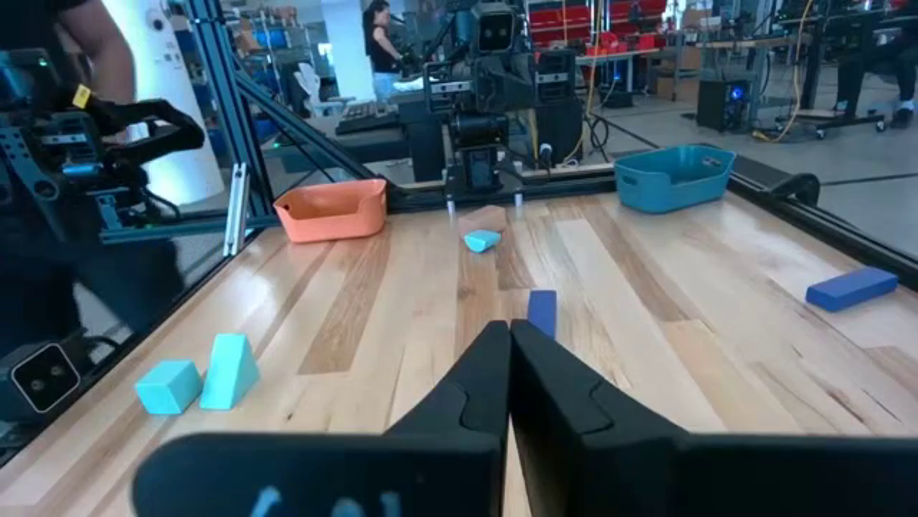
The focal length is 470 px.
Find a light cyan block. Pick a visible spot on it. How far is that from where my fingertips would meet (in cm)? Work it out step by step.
Where the fingertips would meet: at (511, 341), depth ≈ 10.9 cm
Light cyan block: at (167, 388), depth ≈ 34.8 cm
Ahead = object depth - fingertip depth = 34.8 - 10.9 = 23.9 cm
Right of the fingertips ≈ -23.6 cm
Down from the fingertips ≈ 7.7 cm
Distance = sqrt(ahead^2 + right^2 + down^2) = sqrt(23.9^2 + (-23.6)^2 + 7.7^2) = 34.5 cm
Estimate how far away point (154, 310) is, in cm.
53.8
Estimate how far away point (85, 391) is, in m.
0.40
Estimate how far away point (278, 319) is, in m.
0.48
